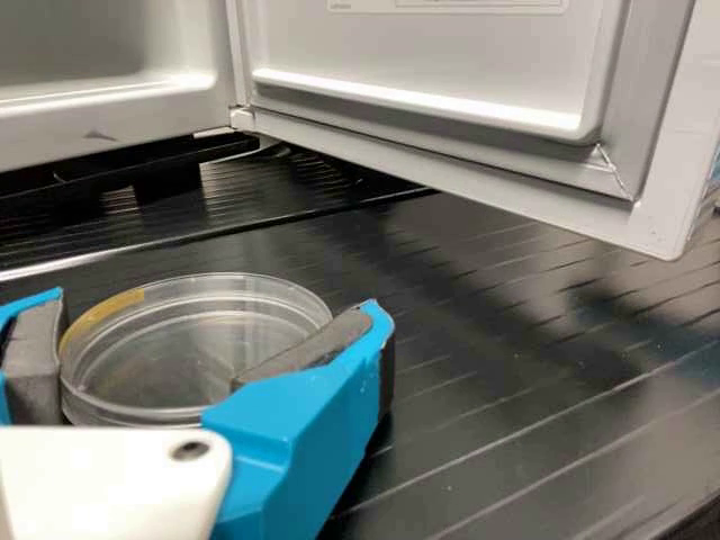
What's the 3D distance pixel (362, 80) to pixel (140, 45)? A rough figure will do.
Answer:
27 centimetres
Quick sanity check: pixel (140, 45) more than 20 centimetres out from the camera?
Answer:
Yes
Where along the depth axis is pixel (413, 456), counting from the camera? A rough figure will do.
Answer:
15 centimetres
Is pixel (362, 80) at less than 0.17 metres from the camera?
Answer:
No
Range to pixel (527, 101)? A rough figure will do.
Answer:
22 centimetres
